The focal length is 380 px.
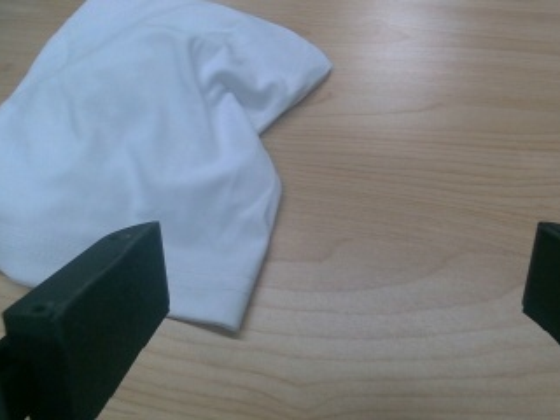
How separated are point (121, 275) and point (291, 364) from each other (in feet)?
0.335

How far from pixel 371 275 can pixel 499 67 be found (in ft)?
0.550

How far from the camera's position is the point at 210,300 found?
165 millimetres

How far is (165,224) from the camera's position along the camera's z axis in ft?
0.606

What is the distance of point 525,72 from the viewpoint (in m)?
0.227

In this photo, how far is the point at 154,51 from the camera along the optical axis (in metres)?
0.207

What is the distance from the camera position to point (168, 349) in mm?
162

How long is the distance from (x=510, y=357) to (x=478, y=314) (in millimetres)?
20

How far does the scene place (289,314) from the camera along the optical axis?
0.165 m

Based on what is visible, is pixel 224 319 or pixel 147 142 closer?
pixel 224 319

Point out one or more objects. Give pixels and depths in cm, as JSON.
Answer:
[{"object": "cloth", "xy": [125, 167], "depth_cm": 19.1}]

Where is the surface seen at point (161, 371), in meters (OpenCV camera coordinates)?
(-0.047, 0.066, 0.158)

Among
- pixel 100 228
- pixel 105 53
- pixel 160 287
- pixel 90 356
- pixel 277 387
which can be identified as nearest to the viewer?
pixel 90 356

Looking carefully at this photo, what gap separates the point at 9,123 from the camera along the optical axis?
8.12 inches

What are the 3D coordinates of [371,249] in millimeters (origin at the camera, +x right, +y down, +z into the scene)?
(44, 19, 177)

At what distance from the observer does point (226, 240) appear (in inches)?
7.07

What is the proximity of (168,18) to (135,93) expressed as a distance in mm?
59

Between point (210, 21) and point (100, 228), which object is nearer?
point (100, 228)
